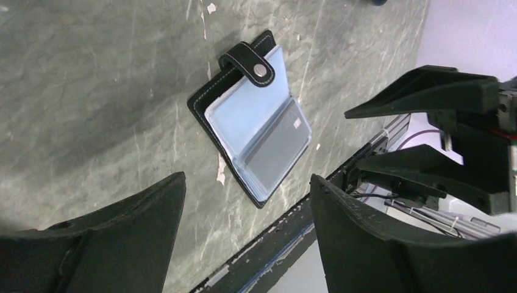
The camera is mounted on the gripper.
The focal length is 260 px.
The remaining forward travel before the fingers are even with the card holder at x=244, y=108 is 89 millimeters.
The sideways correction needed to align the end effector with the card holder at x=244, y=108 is 6 millimeters to the left.
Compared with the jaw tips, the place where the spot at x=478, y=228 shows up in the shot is lower.
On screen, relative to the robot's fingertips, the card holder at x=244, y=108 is higher.
